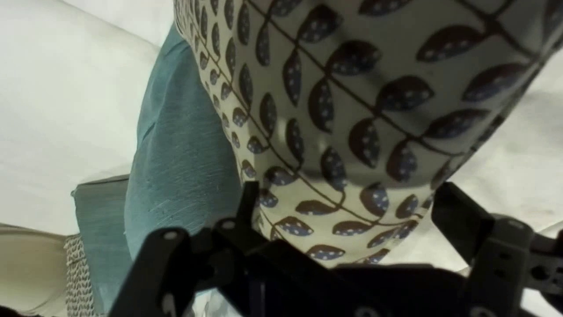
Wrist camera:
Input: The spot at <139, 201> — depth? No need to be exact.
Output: It's roughly 37 centimetres from the lens.
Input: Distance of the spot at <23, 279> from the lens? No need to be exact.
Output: Its depth is about 104 centimetres.
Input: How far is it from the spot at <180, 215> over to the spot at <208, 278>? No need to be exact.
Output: Around 21 centimetres.
